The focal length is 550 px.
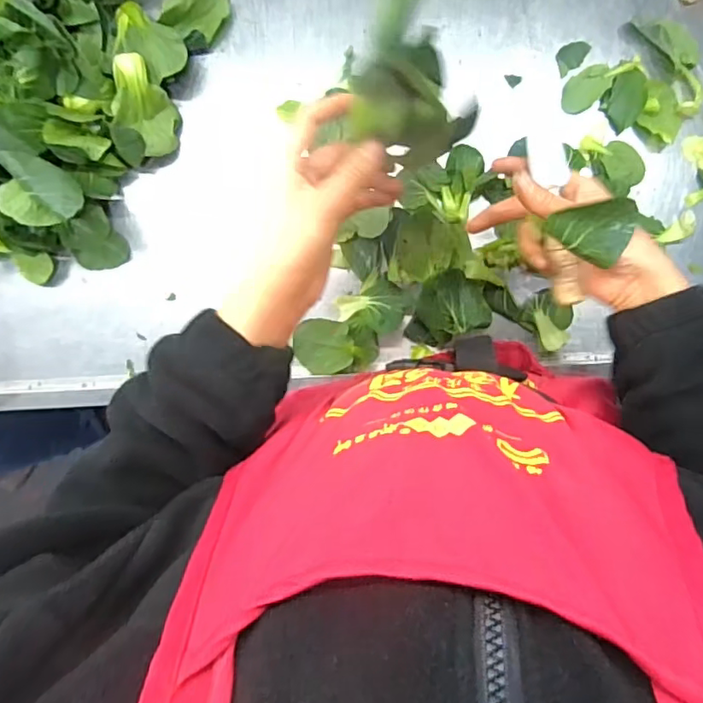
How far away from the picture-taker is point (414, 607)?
0.191 m

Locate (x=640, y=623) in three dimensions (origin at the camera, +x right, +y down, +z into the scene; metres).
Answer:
(0.098, 0.090, 0.185)

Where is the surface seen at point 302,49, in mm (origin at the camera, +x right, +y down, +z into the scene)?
(-52, -332, 581)

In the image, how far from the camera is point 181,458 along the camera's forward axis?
1.166ft

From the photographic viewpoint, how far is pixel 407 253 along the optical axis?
0.525 metres

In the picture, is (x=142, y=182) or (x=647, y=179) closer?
(x=647, y=179)

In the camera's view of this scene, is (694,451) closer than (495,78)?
Yes

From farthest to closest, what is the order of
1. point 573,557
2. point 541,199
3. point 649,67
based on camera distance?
point 649,67 → point 541,199 → point 573,557

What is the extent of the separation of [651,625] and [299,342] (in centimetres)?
44.6

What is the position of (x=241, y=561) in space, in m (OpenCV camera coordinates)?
(-0.041, 0.080, 0.234)

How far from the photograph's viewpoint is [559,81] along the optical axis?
54.5 centimetres

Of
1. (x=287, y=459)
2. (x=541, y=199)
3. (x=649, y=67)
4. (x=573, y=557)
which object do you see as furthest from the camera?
(x=649, y=67)

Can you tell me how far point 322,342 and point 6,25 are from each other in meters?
0.404

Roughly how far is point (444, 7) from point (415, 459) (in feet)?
1.728

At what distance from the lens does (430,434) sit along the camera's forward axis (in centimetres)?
27.5

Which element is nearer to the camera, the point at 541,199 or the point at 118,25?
the point at 541,199

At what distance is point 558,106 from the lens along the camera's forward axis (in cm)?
54.7

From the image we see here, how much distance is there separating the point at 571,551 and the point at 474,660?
5.7cm

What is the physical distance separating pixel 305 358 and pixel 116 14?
0.405 m

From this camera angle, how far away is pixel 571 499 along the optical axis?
24.5 cm

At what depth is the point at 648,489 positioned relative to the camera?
258mm

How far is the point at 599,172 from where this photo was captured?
0.534 m

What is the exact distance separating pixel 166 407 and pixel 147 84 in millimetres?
382
